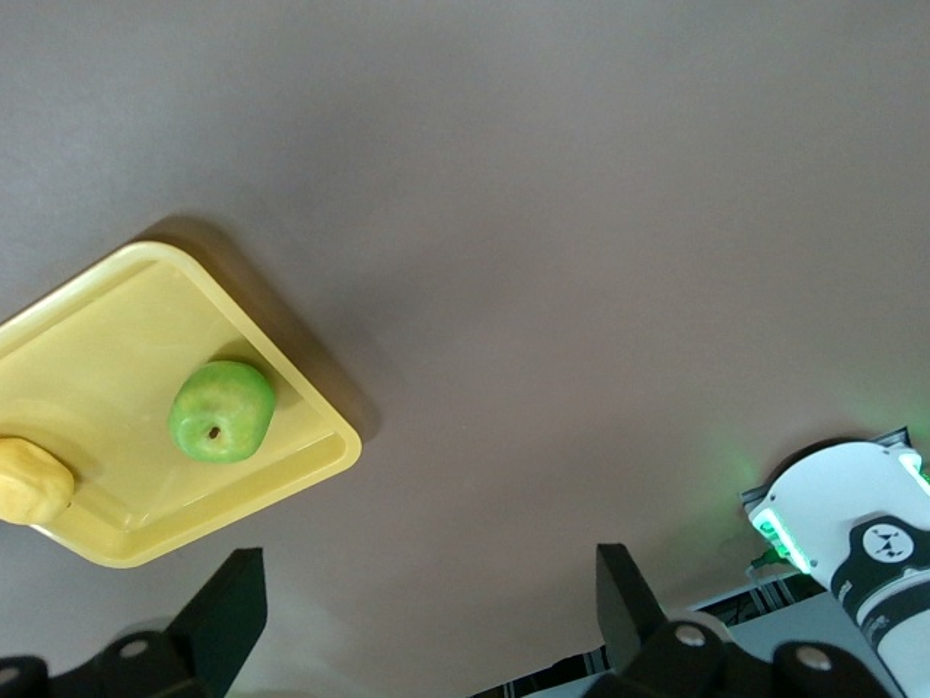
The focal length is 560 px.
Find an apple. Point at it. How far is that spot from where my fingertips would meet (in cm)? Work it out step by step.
Where the fingertips would meet: at (431, 556), depth ≈ 16.4 cm
Apple: at (221, 415), depth ≈ 43.0 cm
Forward = object depth - fingertip depth = 43.0 - 16.4 = 26.6 cm
Right of the fingertips ≈ -17.9 cm
Down from the fingertips ≈ -1.1 cm
Straight-line distance = sqrt(forward^2 + right^2 + down^2) = sqrt(26.6^2 + (-17.9)^2 + (-1.1)^2) = 32.1 cm
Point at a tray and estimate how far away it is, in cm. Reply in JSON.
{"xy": [98, 356], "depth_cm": 46.6}
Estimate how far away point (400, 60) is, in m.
0.360
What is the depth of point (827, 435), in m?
0.604
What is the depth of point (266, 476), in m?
0.550
